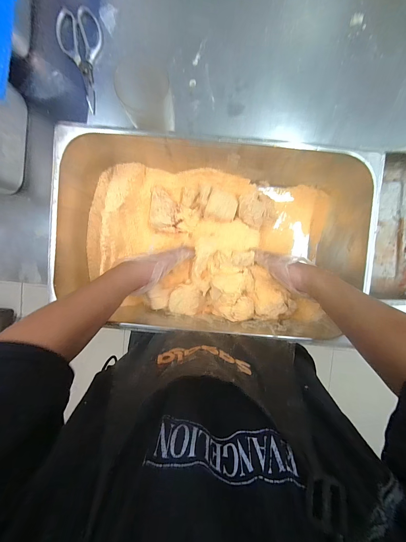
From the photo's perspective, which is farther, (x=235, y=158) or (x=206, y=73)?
(x=206, y=73)

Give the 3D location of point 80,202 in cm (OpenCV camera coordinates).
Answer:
(-23.5, -13.1, 47.7)

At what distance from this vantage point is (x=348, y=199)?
461 millimetres

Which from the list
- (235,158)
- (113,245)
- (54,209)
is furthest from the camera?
(113,245)

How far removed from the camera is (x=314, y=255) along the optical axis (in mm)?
546

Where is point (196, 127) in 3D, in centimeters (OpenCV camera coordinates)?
(-1.3, -30.9, 53.9)

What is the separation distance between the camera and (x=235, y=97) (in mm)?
534

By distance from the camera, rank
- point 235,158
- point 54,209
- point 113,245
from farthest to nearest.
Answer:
point 113,245, point 235,158, point 54,209

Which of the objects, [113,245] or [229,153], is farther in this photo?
[113,245]

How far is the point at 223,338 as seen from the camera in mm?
360

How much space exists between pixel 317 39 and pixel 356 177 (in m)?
0.334

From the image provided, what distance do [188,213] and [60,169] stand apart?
0.758ft

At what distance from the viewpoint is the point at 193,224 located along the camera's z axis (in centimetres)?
51.0

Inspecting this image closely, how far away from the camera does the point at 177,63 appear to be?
0.526 meters

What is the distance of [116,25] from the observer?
1.687 feet

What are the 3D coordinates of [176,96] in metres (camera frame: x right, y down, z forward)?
(-0.056, -0.370, 0.531)

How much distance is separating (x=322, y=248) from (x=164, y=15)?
59.1 cm

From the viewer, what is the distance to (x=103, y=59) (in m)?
0.522

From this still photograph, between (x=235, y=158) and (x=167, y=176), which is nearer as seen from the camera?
(x=235, y=158)

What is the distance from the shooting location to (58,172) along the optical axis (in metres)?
0.397

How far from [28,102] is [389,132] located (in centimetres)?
77.7

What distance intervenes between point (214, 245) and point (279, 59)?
0.426m

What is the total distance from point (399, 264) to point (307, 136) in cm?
34.3
